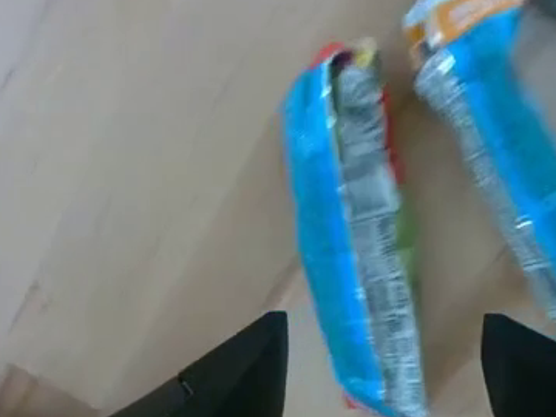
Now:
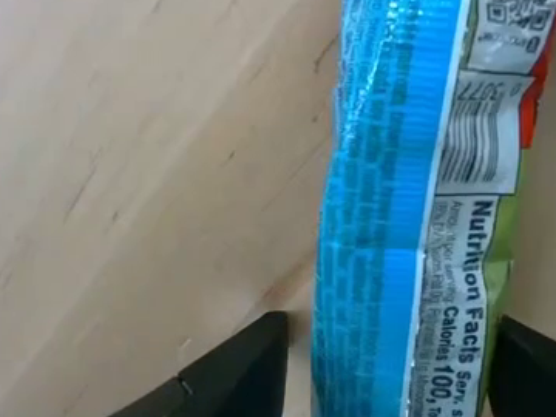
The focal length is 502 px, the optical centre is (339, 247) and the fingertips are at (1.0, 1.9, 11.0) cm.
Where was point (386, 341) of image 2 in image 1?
[351, 305]
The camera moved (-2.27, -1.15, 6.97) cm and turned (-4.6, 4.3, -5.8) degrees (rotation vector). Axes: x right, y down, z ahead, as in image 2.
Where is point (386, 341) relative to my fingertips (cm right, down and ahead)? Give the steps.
In image 1: (351, 305)
Lens distortion: small
Corrected for the turn = (351, 305) rotated by (4.6, -4.3, 5.8) degrees = (310, 264)
Disparity in y = 264 − 341 = -77 px
Pixels from centre = 264 − 247 = 17 px
Depth = (focal length × move down − pixels from centre × move ahead) ÷ disparity = (502 × (-1.15) − 17 × 6.97) ÷ (-77) = (-577.3 − 118.49) ÷ (-77) = -695.79 ÷ (-77) = 9.0 cm
Right of the camera = (x − centre x) × depth ÷ focal length = (386 − 339) × 9.0 ÷ 502 = 0.8 cm
Down from the camera = (y − centre y) × depth ÷ focal length = (341 − 247) × 9.0 ÷ 502 = 1.7 cm
Offset = (right, down, depth) − fingertips = (0.8, 1.7, 9.0) − (1.0, 1.9, 11.0) = (-0.2, -0.2, -2.0) cm
Would closing now pinch that exact spot? yes
